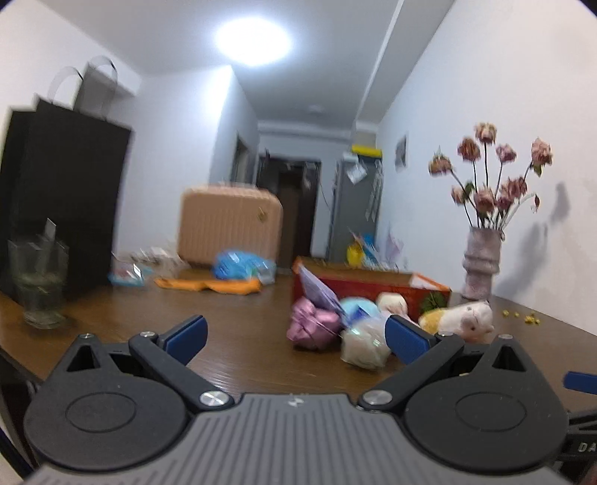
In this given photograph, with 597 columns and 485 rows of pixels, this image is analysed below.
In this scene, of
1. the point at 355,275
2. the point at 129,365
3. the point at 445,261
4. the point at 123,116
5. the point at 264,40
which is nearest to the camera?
the point at 129,365

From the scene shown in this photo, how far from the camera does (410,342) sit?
10.8 cm

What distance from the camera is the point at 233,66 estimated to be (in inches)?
110.82

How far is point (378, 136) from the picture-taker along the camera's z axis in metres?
3.59

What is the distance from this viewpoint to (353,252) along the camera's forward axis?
119.77 inches

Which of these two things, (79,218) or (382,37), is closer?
(79,218)

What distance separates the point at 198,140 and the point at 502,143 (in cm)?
293.5

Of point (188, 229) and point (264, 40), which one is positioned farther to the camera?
point (264, 40)

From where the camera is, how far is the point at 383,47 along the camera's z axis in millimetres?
1983

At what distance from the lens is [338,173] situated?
3.35 meters

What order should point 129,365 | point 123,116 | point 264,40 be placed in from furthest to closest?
point 123,116, point 264,40, point 129,365

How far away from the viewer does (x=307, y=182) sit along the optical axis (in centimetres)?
505.4

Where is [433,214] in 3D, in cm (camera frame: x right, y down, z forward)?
(91.4, -23.3, 171.4)

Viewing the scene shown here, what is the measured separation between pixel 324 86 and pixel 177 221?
8.179 ft

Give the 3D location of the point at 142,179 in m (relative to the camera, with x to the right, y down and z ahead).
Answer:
(-1.862, -0.834, 2.919)

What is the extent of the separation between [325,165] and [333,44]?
2734mm

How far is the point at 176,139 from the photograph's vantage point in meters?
2.89

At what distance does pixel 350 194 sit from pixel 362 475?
3.43 metres

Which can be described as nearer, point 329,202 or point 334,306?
point 334,306

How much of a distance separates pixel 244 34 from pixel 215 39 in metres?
0.33

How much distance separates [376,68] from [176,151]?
2384 mm

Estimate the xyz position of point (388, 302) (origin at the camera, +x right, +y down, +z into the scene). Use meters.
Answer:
(0.155, 0.091, 0.451)

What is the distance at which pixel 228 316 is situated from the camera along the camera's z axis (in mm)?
441
